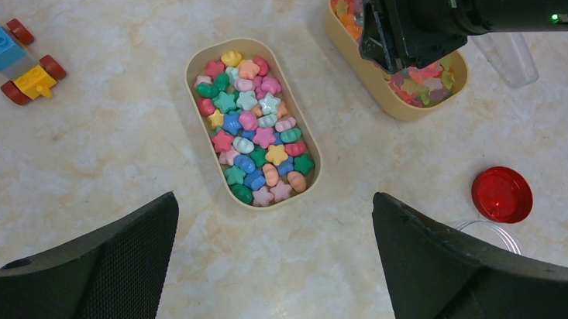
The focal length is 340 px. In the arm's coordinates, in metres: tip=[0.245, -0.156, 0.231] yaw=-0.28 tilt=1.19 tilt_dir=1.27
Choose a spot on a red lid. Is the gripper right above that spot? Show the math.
Red lid: at (500, 190)
Where the gripper would land: (264, 240)
Gap right in the picture ≈ 0.272 m
Gap up in the picture ≈ 0.057 m
Picture right, in the arm's axes = (cos(yaw), sin(yaw)) = (cos(-0.28), sin(-0.28)) = (0.961, -0.276)
Picture up, in the arm's axes = (-sin(yaw), cos(yaw)) = (0.276, 0.961)
Move = gap right × picture right + gap up × picture up = 0.272 × (0.961, -0.276) + 0.057 × (0.276, 0.961) = (0.277, -0.020) m
Target = tip + move = (0.245, -0.156) + (0.277, -0.020) = (0.522, -0.176) m
Length of the move = √(0.277² + (-0.020)²) = 0.278 m
Lined up (within 0.02 m)? 0.278 ≥ 0.02, so no
